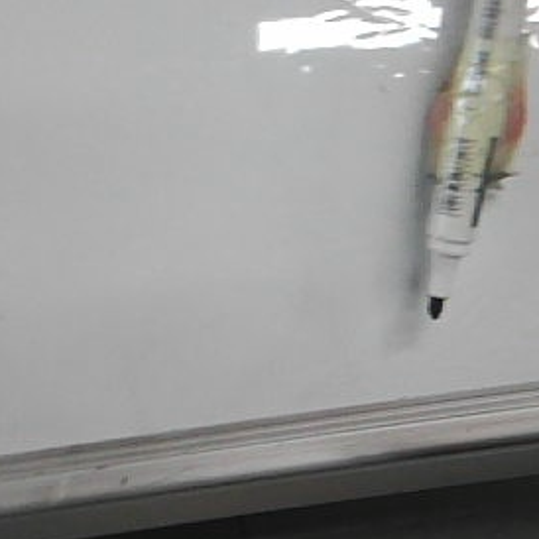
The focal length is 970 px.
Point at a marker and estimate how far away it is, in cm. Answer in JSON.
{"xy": [490, 46], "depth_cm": 28.6}
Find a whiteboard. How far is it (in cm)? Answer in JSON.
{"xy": [28, 124], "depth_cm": 30.3}
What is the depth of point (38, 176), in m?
0.306
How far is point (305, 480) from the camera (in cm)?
32.3
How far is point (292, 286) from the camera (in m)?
0.314
